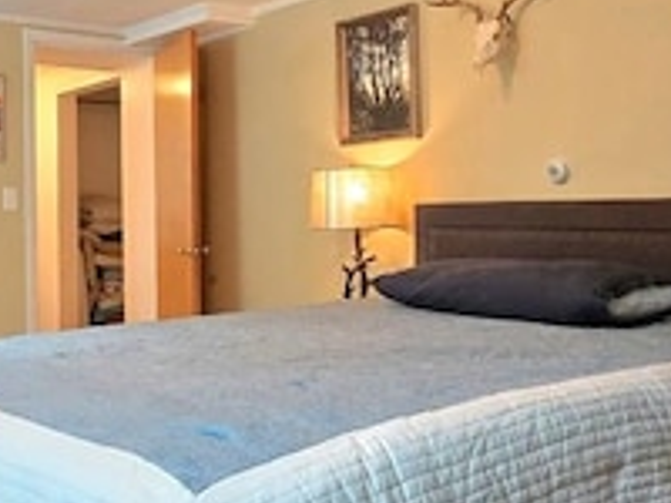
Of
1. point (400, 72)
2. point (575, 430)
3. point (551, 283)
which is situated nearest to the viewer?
point (575, 430)

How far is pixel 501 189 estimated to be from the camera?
343 centimetres

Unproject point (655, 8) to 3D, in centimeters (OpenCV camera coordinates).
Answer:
(100, -77, 293)

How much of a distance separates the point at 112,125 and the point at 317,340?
19.9 ft

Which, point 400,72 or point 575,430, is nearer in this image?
point 575,430

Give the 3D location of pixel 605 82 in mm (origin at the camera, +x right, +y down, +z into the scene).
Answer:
(885, -563, 3075)

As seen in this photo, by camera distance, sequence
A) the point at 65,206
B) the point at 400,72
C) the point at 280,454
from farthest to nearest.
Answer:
the point at 65,206 > the point at 400,72 > the point at 280,454

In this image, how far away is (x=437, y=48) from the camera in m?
3.63

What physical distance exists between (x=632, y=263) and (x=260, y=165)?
6.95 ft

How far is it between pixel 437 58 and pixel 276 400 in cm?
236

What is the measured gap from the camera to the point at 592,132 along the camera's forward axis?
10.2 ft

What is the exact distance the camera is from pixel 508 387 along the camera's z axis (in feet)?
5.47

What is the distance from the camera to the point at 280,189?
14.4 feet

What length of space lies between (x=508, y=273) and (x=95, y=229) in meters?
5.23

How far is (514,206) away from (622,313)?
3.01ft

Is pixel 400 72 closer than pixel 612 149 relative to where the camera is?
No

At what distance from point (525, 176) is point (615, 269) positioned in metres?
0.85

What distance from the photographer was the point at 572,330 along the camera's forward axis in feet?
7.80

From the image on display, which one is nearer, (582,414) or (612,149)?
(582,414)

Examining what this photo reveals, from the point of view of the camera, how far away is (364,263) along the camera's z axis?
394cm

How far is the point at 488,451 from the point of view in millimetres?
1448

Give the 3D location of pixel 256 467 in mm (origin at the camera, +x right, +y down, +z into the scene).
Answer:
(-109, 290, 1220)

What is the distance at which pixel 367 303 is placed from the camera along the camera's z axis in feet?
10.2
